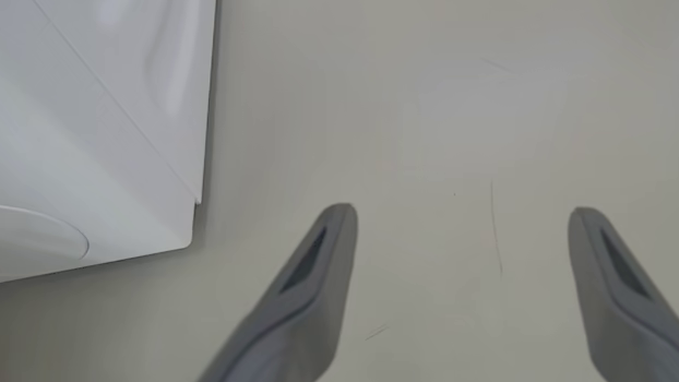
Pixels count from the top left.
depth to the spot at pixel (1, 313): 463mm
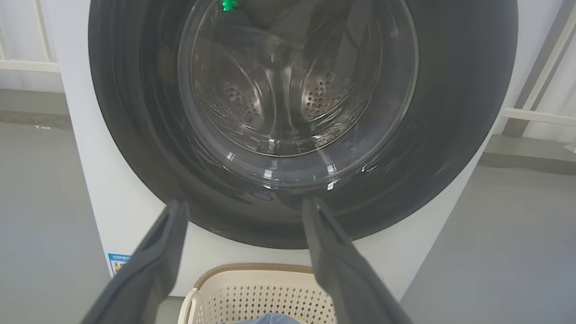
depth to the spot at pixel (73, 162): 875mm
